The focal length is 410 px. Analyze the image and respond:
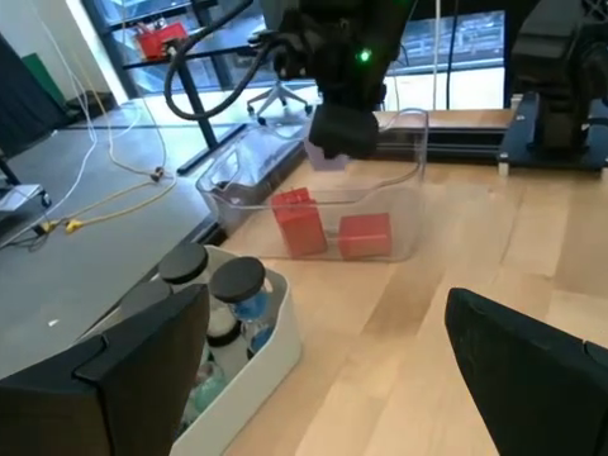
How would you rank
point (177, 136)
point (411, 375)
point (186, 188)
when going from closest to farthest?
point (411, 375)
point (186, 188)
point (177, 136)

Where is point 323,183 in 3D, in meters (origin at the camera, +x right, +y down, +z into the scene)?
(0.029, -0.068, 0.629)

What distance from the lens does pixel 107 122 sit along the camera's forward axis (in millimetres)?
4480

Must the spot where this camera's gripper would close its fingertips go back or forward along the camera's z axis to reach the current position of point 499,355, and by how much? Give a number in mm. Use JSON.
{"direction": "back", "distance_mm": 26}

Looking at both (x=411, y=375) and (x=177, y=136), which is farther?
(x=177, y=136)

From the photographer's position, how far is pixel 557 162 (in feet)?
1.602

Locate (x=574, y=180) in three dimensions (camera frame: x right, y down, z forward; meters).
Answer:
(0.316, -0.055, 0.489)

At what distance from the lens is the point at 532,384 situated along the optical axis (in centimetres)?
7.4

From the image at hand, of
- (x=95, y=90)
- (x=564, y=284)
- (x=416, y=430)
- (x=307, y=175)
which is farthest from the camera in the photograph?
(x=95, y=90)

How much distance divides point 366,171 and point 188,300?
21.82 inches

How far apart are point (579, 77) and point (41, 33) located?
5.320 meters

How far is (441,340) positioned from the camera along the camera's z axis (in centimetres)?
35.9

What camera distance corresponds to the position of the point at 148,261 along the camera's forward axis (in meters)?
2.133

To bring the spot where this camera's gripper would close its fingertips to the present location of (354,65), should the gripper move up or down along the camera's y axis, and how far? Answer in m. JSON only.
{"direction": "up", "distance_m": 0.168}

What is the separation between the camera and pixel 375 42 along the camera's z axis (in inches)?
14.22

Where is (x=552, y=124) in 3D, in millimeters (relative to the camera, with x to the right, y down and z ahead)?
(291, -121, 490)

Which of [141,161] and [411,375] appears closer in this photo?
[411,375]

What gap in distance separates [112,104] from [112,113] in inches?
4.61

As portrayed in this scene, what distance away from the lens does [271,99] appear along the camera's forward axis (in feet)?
11.553

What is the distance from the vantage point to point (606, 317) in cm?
34.0

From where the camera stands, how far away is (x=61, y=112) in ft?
14.916

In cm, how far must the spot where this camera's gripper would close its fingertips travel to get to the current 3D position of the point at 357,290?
32.8

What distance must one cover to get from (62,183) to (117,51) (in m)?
1.807

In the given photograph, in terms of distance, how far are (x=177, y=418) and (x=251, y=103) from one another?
370.7cm

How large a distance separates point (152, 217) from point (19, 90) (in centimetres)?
286.9

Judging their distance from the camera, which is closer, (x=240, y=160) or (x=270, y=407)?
(x=270, y=407)

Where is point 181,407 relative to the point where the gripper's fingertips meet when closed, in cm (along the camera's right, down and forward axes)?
(-3.2, 1.9, -2.2)
